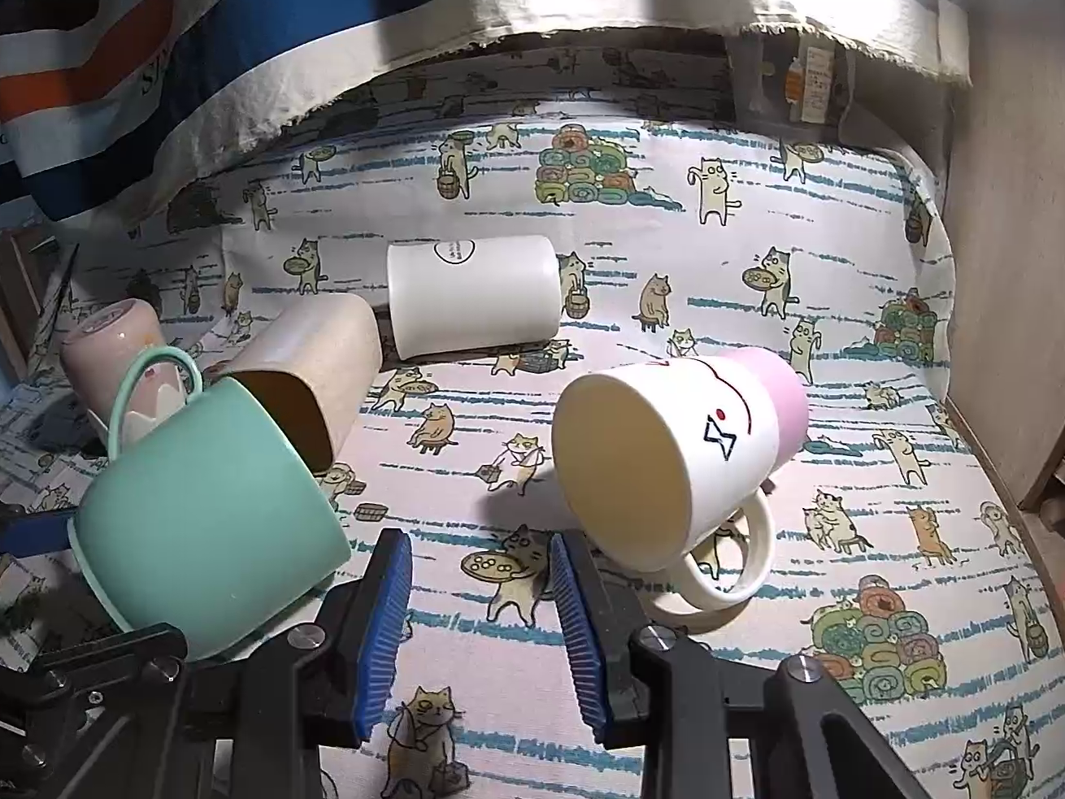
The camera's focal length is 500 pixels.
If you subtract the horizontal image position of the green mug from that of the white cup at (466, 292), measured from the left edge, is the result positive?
yes
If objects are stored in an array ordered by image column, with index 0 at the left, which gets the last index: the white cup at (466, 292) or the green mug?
the white cup
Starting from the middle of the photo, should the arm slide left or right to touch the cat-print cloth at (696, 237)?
right
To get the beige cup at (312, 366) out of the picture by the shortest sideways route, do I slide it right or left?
left
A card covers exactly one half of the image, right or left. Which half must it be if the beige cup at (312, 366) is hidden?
left
